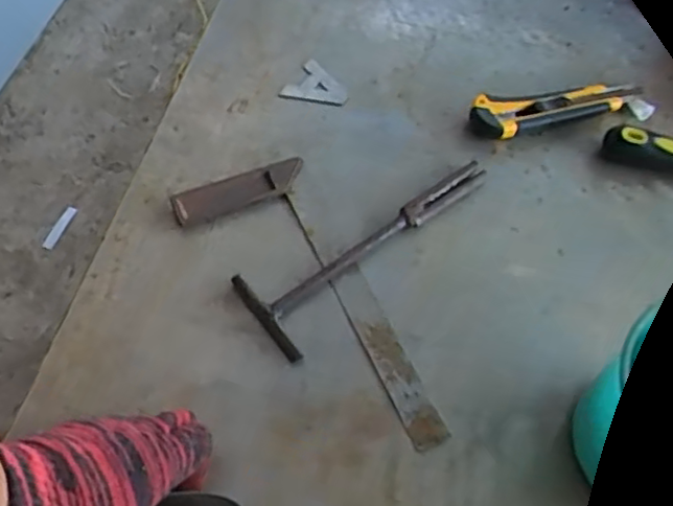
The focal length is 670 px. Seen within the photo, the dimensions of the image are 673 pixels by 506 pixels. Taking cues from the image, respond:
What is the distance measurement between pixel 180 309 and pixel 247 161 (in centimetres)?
13.8

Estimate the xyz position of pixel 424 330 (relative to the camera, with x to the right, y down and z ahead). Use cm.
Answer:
(6.6, 5.8, 50.5)

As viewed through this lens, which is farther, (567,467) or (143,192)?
(143,192)

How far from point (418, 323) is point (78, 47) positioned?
54.71 inches

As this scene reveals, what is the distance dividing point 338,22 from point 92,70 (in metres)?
1.087

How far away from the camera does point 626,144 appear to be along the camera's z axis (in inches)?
23.57

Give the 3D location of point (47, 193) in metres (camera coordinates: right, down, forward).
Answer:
(-0.598, -0.122, 1.393)

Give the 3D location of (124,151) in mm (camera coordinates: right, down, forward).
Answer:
(-452, -218, 1438)

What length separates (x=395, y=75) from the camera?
0.643 metres

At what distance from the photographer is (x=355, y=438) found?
45.4 centimetres

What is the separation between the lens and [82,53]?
158.9 centimetres

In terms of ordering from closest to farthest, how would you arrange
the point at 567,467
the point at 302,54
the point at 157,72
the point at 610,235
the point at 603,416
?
the point at 603,416
the point at 567,467
the point at 610,235
the point at 302,54
the point at 157,72

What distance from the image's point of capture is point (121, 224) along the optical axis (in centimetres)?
52.0

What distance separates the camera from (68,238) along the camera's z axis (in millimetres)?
1363

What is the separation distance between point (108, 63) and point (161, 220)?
1208mm

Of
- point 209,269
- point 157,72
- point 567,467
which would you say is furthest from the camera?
point 157,72

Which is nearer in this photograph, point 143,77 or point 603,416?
point 603,416

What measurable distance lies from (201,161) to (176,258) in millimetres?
90

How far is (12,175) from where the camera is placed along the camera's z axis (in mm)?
1400

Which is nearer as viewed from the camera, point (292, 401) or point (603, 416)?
point (603, 416)

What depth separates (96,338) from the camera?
47.8 cm

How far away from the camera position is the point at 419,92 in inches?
24.29

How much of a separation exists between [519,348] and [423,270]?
93 mm
